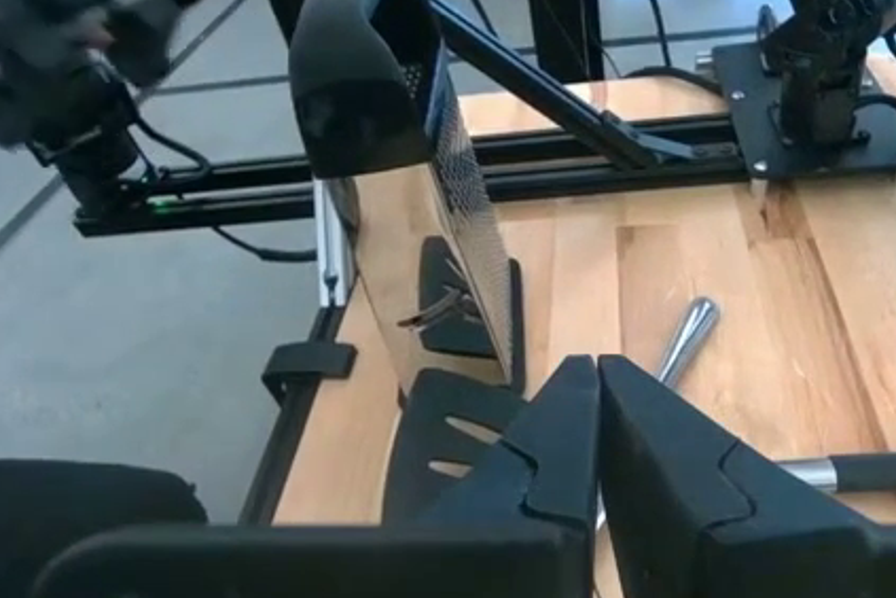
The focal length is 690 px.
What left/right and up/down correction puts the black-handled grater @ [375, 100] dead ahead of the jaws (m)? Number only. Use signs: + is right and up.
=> (-0.077, 0.019)
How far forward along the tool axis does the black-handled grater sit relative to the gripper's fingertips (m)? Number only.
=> 0.194
